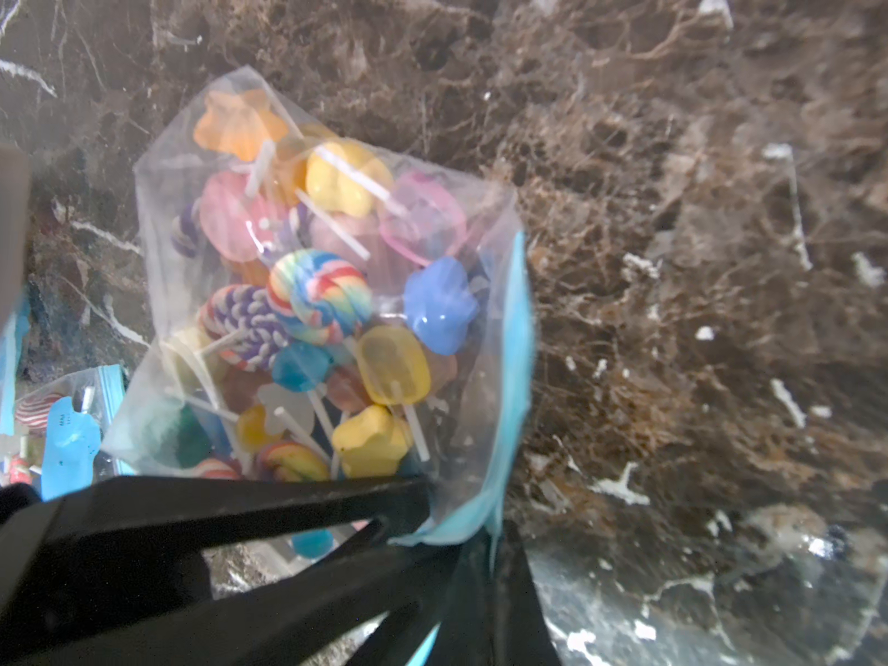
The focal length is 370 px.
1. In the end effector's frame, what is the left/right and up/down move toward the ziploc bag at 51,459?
The in-plane displacement from the gripper axis to the ziploc bag at 51,459 amounts to 248 millimeters left and 65 millimeters down.
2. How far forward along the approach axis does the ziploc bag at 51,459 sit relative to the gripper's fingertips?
Projected onto the approach axis, the distance from the fingertips to the ziploc bag at 51,459 comes to 92 millimeters.
